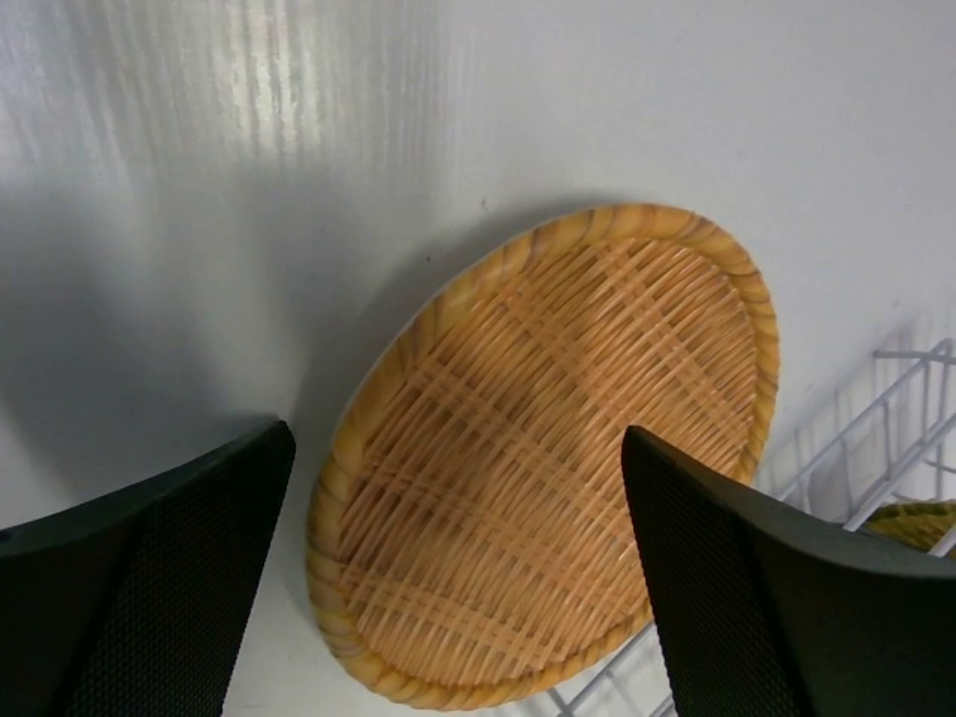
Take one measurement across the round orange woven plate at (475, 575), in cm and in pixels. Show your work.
True size ≈ 17.0 cm
Edges: (370, 688), (707, 220)
Size in pixels = √((707 − 370)² + (688 − 220)²) = 577 px
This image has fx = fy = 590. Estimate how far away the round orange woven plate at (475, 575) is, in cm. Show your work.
Distance from the camera = focal length × true size ÷ size in pixels = 590 × 17.0 ÷ 577 = 17.4 cm
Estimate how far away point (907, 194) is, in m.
0.253
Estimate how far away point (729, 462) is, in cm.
22.4
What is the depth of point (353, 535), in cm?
15.3
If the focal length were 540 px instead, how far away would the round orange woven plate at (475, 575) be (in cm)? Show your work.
Distance from the camera = focal length × true size ÷ size in pixels = 540 × 17.0 ÷ 577 = 15.9 cm
